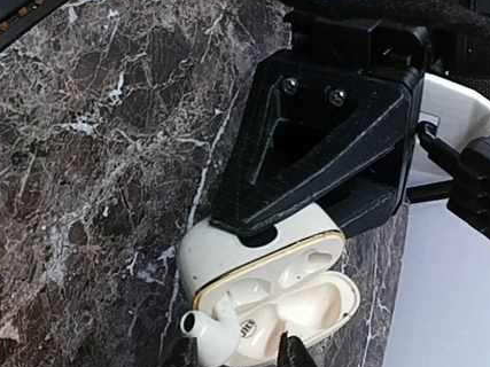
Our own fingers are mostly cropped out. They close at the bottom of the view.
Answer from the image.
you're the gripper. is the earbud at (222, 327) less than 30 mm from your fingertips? Yes.
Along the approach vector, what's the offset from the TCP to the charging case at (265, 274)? ~25 mm.
